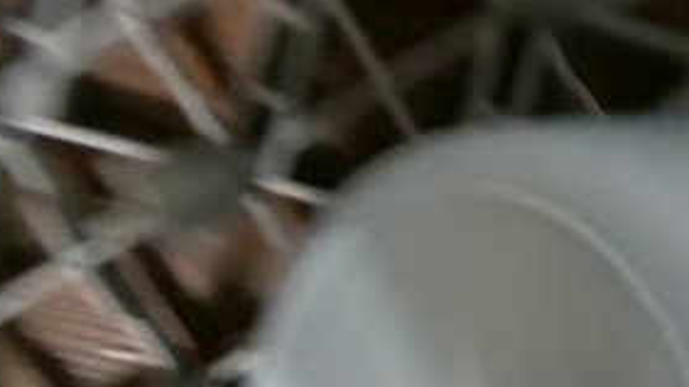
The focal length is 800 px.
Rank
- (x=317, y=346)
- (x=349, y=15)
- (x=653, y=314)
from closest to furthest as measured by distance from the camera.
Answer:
(x=653, y=314) < (x=317, y=346) < (x=349, y=15)

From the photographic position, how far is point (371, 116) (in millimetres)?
181

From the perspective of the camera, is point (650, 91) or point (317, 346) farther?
point (650, 91)

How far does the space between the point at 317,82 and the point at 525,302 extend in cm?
8.9

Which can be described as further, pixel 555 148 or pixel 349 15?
pixel 349 15

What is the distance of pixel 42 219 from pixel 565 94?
0.120 metres

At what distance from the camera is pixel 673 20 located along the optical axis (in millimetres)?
176

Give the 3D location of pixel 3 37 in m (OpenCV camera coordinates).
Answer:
(-0.069, -0.032, 0.182)

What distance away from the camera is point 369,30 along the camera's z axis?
0.179 m

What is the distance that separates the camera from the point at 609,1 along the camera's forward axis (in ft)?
0.578

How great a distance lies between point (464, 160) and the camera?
121mm

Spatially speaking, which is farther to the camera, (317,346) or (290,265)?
(290,265)

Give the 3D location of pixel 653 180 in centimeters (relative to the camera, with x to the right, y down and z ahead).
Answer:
(4.3, -0.2, 10.7)

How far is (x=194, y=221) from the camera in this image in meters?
0.189

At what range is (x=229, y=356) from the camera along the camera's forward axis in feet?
0.624

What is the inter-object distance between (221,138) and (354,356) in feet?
0.248

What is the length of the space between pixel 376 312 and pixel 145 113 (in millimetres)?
86

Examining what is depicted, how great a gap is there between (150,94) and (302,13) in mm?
37

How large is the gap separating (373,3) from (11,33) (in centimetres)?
7.5

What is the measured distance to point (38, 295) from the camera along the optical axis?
0.639 ft

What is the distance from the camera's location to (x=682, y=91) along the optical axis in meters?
0.178

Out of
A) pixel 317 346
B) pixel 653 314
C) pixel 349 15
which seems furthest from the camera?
pixel 349 15

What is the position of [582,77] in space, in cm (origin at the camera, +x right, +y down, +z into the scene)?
(5.4, -2.7, 17.8)
